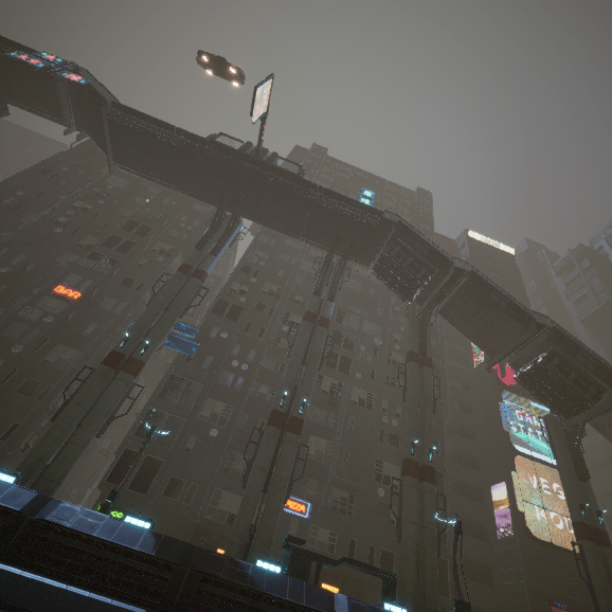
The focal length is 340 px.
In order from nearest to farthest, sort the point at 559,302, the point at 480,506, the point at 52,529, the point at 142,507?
the point at 52,529 → the point at 142,507 → the point at 480,506 → the point at 559,302

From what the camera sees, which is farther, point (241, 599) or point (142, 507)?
point (142, 507)

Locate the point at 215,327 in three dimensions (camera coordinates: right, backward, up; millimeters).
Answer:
(-8160, -30841, -1948)

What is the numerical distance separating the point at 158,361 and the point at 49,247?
15977mm

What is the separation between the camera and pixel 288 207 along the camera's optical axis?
29.5 meters

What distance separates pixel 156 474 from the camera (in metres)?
22.3

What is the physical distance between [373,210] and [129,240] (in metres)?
24.5

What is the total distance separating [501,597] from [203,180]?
41644 mm

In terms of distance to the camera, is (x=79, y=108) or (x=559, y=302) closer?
(x=79, y=108)

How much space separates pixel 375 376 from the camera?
112ft

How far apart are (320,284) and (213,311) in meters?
10.6

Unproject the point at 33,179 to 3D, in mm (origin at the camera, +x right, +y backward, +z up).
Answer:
(-28799, -36414, 13405)

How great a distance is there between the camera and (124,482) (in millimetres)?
17015

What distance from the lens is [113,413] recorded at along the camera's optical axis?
62.9 ft

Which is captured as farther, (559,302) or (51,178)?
(559,302)

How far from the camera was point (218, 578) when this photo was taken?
12.8m

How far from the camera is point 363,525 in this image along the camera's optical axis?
2502 centimetres

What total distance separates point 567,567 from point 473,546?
6.72 m

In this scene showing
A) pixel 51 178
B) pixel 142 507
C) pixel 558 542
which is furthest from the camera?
pixel 51 178

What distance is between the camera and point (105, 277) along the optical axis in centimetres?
3126

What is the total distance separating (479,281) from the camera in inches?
1048

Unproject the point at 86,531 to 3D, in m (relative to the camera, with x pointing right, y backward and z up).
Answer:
(-8.09, -12.66, -8.29)

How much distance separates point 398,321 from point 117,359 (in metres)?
30.0
